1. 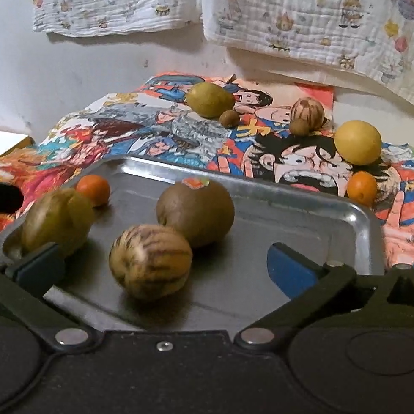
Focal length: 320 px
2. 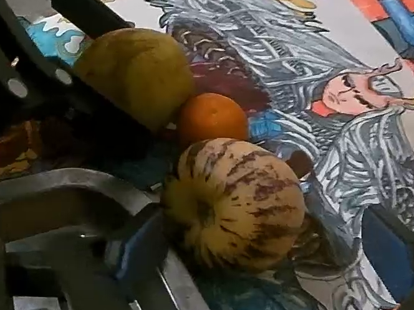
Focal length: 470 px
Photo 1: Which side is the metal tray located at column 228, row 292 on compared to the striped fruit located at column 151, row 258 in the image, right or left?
right

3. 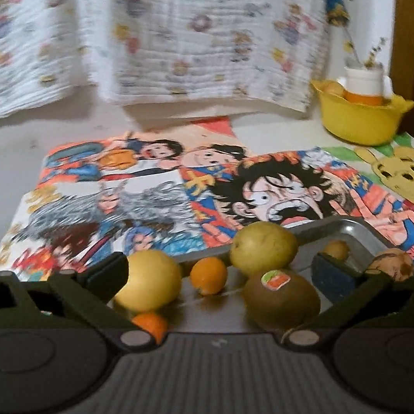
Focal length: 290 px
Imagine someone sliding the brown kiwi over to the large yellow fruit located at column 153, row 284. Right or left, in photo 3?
left

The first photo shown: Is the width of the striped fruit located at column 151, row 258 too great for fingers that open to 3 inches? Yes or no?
no

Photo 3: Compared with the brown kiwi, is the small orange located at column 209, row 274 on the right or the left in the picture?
left

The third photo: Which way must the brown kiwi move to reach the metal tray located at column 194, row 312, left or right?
left

